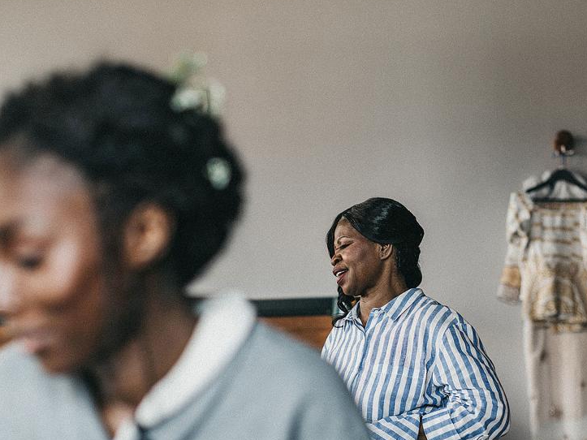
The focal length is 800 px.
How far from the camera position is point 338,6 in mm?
4008

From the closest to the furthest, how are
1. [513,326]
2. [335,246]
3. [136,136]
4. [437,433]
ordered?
[136,136] → [437,433] → [335,246] → [513,326]

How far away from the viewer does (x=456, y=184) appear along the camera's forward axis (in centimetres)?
396

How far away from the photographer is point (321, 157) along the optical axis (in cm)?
400

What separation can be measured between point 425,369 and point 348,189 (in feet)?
6.04

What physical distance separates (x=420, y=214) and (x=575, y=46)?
1.14 metres

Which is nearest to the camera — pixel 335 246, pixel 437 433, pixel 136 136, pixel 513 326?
pixel 136 136

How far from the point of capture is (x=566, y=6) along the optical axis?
12.9 ft

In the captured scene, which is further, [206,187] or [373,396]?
[373,396]

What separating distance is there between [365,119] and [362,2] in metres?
0.59

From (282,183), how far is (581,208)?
4.74 feet

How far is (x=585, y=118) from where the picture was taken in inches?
155

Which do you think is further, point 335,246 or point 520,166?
point 520,166

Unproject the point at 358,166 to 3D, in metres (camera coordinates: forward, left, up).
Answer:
(3.98, -0.32, 0.27)

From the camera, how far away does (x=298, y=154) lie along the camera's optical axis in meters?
4.01

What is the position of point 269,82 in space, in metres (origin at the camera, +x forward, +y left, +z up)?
(4.03, 0.12, 0.69)

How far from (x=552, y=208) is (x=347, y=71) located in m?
1.20

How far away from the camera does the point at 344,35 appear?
13.1ft

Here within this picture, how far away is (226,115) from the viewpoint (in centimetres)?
399

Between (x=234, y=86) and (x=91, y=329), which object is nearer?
(x=91, y=329)

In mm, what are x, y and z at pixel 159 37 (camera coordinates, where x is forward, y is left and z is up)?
(4086, 679, 925)

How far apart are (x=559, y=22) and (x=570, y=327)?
151cm

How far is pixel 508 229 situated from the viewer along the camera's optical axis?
149 inches
